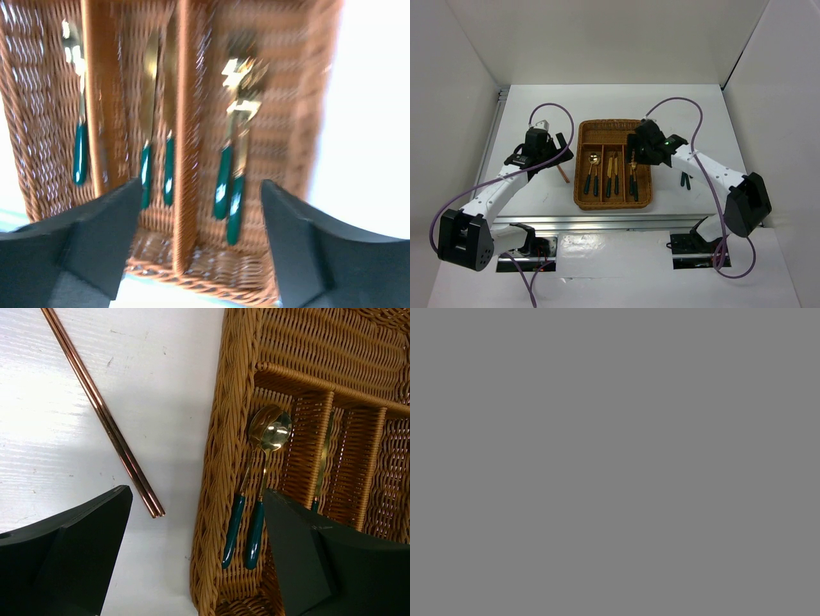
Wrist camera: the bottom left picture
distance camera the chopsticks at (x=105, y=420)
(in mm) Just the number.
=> 220
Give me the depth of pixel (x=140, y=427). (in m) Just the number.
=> 0.236
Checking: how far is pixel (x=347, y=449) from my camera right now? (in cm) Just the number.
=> 31.4
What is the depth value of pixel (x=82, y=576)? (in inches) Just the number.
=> 3.7
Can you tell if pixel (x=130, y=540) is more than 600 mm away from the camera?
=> Nope
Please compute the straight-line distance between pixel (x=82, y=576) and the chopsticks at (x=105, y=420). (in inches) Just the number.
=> 6.1
